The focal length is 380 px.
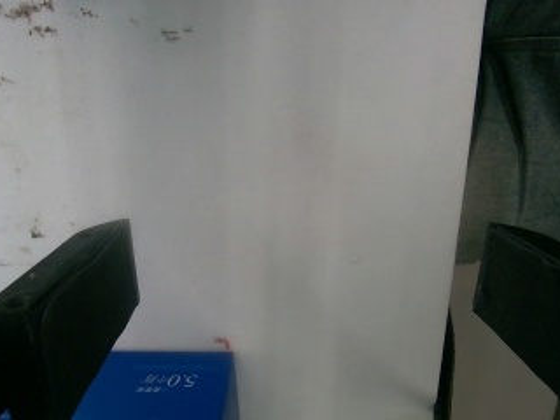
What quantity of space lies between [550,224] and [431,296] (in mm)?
171

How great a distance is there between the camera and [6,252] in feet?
0.77

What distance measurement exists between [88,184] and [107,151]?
0.02 m

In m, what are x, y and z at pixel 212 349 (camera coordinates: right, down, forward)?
(-0.046, 0.094, 0.255)

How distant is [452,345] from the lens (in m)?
0.27

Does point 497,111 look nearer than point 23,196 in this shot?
No

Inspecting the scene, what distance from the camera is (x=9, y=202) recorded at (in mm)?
223

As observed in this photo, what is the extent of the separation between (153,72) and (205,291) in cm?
13.4

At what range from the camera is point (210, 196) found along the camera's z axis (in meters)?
0.22

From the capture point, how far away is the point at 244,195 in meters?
0.22

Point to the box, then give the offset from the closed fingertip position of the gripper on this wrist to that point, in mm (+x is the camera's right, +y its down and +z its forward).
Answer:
[161,385], offset (-76, 97, 108)

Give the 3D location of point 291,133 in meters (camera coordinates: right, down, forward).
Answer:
(0.006, -0.043, 0.215)

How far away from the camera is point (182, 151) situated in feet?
0.71

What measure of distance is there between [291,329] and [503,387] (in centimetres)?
111.1

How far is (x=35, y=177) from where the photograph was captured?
220 mm

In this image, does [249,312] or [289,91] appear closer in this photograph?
[289,91]

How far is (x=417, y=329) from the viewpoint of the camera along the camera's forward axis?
0.831 ft
